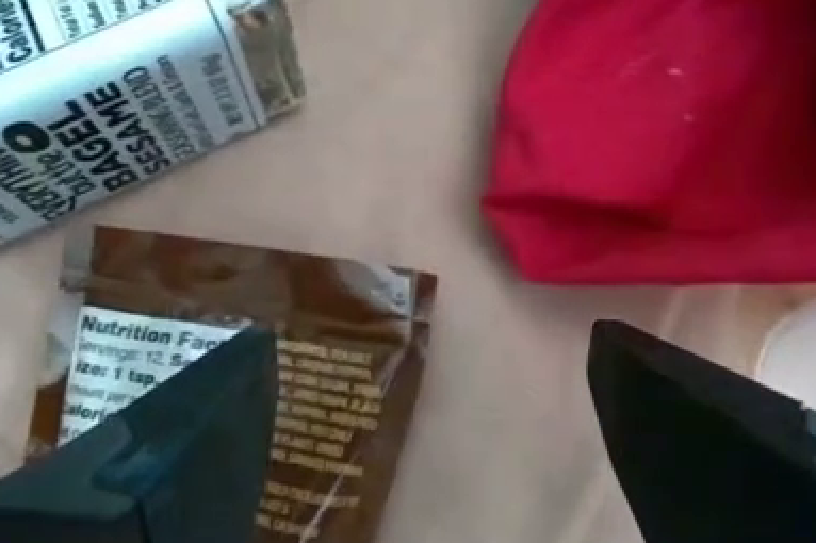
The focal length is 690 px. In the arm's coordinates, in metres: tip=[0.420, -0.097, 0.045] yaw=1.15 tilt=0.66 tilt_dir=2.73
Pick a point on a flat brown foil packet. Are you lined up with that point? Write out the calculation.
Flat brown foil packet: at (339, 407)
Spot straight below the gripper: (419, 377)
Offset right in the picture ≈ -0.016 m
Offset up in the picture ≈ -0.006 m
Picture right, in the arm's axes = (cos(yaw), sin(yaw)) = (cos(1.15), sin(1.15)) = (0.408, 0.913)
Picture up, in the arm's axes = (-sin(yaw), cos(yaw)) = (-0.913, 0.408)
Move = offset right × picture right + offset up × picture up = -0.016 × (0.408, 0.913) + (-0.006) × (-0.913, 0.408) = (-0.001, -0.017) m
Goal = tip + move = (0.420, -0.097) + (-0.001, -0.017) = (0.419, -0.114) m
Distance to move = √((-0.001)² + (-0.017)²) = 0.017 m
Lined up (within 0.02 m)? 0.017 < 0.02, so yes
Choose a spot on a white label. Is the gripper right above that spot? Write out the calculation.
White label: at (7, 69)
Spot straight below the gripper: (419, 377)
Offset right in the picture ≈ -0.073 m
Offset up in the picture ≈ 0.047 m
Picture right, in the arm's axes = (cos(yaw), sin(yaw)) = (cos(1.15), sin(1.15)) = (0.408, 0.913)
Picture up, in the arm's axes = (-sin(yaw), cos(yaw)) = (-0.913, 0.408)
Move = offset right × picture right + offset up × picture up = -0.073 × (0.408, 0.913) + 0.047 × (-0.913, 0.408) = (-0.073, -0.047) m
Goal = tip + move = (0.420, -0.097) + (-0.073, -0.047) = (0.347, -0.144) m
Distance to move = √((-0.073)² + (-0.047)²) = 0.087 m
Lined up (within 0.02 m)? 0.087 ≥ 0.02, so no
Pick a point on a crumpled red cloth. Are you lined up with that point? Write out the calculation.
Crumpled red cloth: at (795, 47)
Spot straight below the gripper: (419, 377)
Offset right in the picture ≈ 0.076 m
Offset up in the picture ≈ 0.063 m
Picture right, in the arm's axes = (cos(yaw), sin(yaw)) = (cos(1.15), sin(1.15)) = (0.408, 0.913)
Picture up, in the arm's axes = (-sin(yaw), cos(yaw)) = (-0.913, 0.408)
Move = offset right × picture right + offset up × picture up = 0.076 × (0.408, 0.913) + 0.063 × (-0.913, 0.408) = (-0.027, 0.095) m
Goal = tip + move = (0.420, -0.097) + (-0.027, 0.095) = (0.393, -0.002) m
Distance to move = √((-0.027)² + 0.095²) = 0.099 m
Lined up (within 0.02 m)? 0.099 ≥ 0.02, so no
